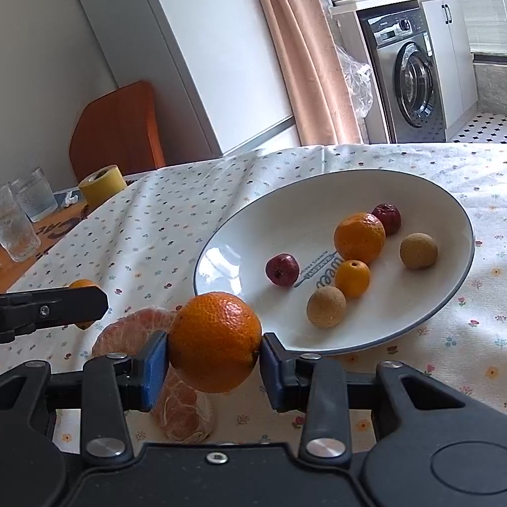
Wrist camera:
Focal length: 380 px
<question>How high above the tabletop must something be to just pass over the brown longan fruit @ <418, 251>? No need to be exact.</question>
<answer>~3 cm</answer>
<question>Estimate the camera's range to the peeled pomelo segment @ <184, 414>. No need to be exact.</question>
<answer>~21 cm</answer>
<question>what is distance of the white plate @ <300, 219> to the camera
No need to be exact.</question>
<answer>~33 cm</answer>
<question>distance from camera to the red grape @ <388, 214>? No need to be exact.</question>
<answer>~28 cm</answer>
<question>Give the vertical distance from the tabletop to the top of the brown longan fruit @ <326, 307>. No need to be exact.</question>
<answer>~3 cm</answer>
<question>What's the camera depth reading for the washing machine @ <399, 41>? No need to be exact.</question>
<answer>~141 cm</answer>
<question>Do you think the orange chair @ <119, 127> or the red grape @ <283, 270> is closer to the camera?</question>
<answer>the red grape</answer>
